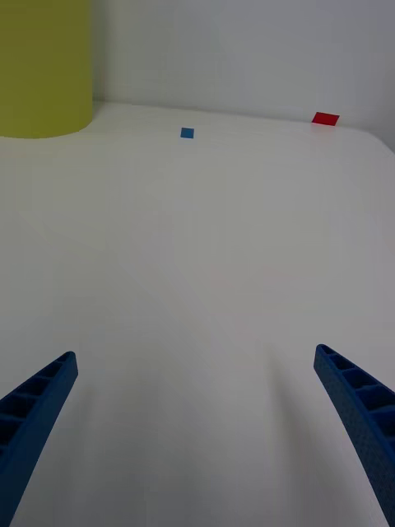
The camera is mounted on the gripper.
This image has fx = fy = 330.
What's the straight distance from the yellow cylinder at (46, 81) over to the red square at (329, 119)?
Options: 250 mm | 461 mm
461 mm
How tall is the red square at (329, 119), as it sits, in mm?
16 mm.
